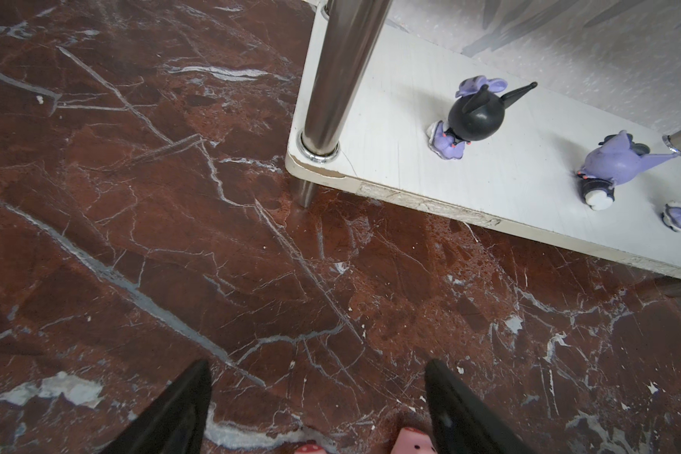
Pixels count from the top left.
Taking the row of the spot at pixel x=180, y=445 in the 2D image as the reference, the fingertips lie above it.
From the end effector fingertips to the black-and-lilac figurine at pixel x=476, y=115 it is 7.1 inches.
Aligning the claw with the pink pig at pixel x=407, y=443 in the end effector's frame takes 2.2 inches right and 4.0 inches down.
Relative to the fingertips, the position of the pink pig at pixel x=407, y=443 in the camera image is lower.
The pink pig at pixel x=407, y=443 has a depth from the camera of 6.5 inches.
